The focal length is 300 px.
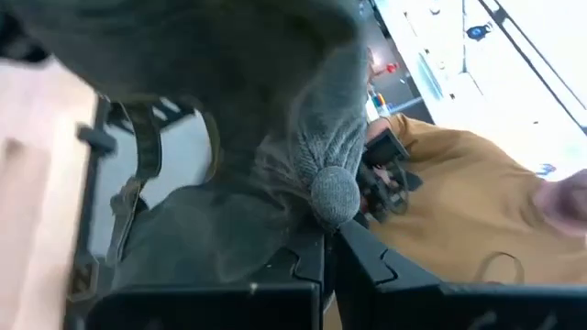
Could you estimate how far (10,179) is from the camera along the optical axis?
348mm

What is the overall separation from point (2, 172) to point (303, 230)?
1.411 feet

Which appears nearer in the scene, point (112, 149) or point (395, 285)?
point (395, 285)

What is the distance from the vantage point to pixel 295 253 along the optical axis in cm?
7.1

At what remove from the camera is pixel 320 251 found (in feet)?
0.238

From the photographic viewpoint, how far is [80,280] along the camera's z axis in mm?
354

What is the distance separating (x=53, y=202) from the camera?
1.243ft

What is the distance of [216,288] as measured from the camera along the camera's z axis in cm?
3.6

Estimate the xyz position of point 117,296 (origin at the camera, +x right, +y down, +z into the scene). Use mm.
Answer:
(-22, 16, 36)

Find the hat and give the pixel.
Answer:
(230, 102)

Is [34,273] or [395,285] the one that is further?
[34,273]

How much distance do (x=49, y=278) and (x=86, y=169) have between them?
15.7 centimetres

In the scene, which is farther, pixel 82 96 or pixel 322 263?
pixel 82 96

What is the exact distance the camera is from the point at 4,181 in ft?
1.120

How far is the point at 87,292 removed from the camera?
13.39 inches

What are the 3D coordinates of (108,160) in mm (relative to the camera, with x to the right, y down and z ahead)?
(-299, -12, 471)

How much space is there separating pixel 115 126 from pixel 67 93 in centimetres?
8.1

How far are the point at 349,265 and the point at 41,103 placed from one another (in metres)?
0.514
